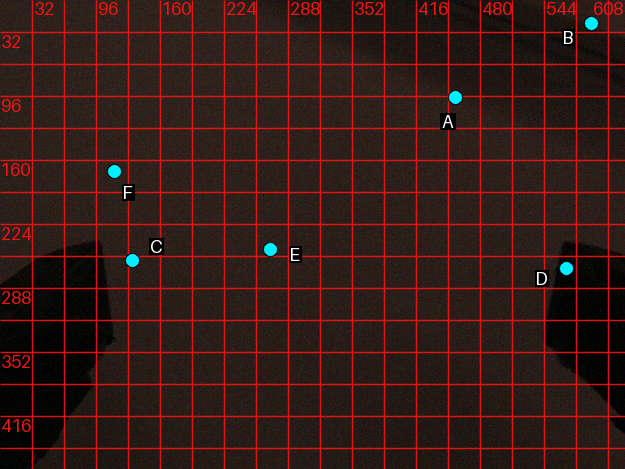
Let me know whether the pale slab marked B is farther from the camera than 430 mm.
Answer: No
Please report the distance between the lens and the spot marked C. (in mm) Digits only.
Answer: 149
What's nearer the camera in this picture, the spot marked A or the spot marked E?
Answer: spot marked E
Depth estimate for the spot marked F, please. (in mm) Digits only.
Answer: 168
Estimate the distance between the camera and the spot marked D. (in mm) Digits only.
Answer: 86
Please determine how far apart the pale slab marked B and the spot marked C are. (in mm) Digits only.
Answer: 195
